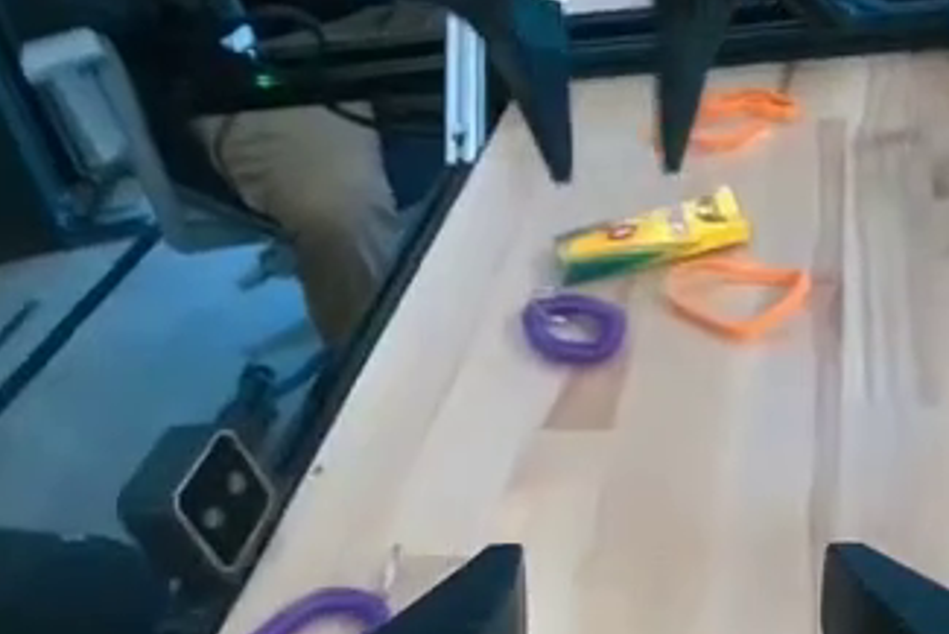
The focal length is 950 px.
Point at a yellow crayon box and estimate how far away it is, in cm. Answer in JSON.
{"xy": [684, 229], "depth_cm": 47.5}
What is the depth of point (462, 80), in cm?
61.1
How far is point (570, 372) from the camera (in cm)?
43.3
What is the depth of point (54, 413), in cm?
191.5
